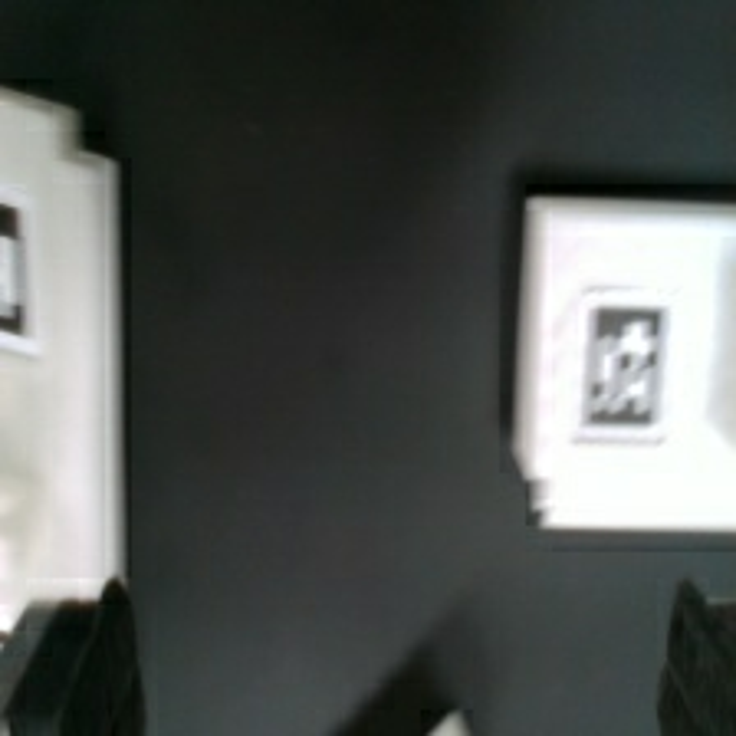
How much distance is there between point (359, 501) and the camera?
16.5 centimetres

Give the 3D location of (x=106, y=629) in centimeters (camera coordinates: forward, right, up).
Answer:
(7.3, -3.7, -2.1)

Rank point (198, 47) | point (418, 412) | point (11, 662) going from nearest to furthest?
point (11, 662) < point (198, 47) < point (418, 412)

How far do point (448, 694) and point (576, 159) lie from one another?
0.11 meters

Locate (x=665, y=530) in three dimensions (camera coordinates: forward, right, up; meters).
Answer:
(0.170, 0.095, -0.031)

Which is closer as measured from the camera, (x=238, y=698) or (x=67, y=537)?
(x=67, y=537)

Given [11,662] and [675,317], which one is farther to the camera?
[675,317]

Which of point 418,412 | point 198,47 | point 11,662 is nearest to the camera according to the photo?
point 11,662

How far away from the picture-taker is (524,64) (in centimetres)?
14.2

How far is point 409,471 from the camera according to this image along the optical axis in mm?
164

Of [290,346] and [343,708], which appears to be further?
[343,708]

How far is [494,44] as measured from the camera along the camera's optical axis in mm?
141

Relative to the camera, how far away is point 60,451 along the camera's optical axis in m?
0.15

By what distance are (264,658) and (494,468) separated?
0.276 ft

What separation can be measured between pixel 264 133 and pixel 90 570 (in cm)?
8.8

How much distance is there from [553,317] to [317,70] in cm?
7.6

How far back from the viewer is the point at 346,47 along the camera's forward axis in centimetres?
14.0

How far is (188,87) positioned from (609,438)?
13.1cm

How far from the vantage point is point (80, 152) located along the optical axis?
139mm

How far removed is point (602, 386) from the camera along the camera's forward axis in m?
0.15

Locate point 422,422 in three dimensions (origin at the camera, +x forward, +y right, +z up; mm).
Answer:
(161, 15, -11)

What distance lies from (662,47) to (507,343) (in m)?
0.06

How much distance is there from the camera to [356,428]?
16.1 cm
